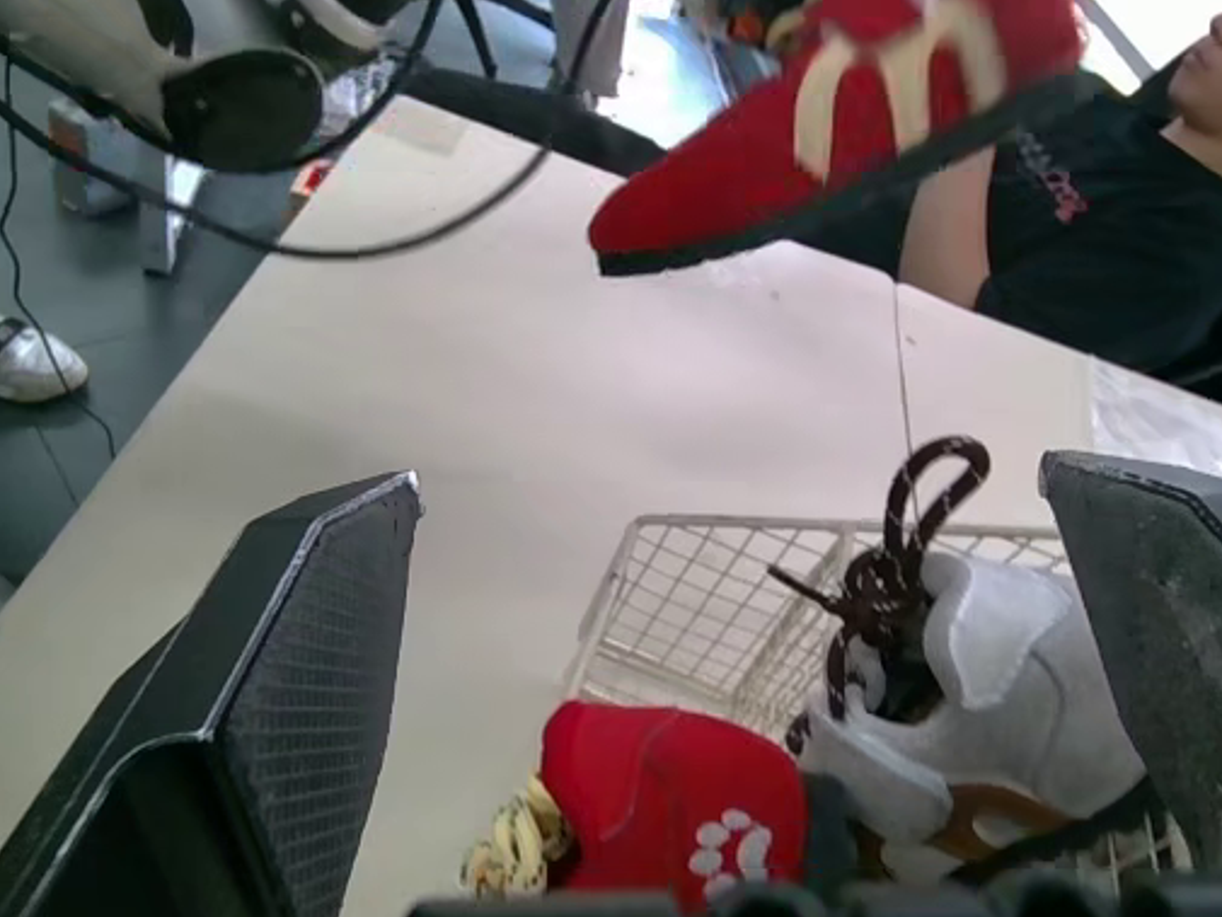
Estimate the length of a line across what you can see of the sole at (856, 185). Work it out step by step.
Real size ~ 14.7 cm
Edge pixels: (628, 275), (1090, 94)
Size in the image = sqrt((1090 - 628)**2 + (275 - 94)**2) = 496 px
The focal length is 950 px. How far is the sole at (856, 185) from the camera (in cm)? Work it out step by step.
Depth = focal length * real size / size in the image = 950 * 14.7 / 496 = 28.2 cm
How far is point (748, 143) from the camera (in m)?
0.284
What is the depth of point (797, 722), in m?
0.234
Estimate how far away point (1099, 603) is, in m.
0.094
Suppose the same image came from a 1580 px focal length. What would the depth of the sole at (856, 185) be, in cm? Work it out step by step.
Depth = focal length * real size / size in the image = 1580 * 14.7 / 496 = 46.8 cm
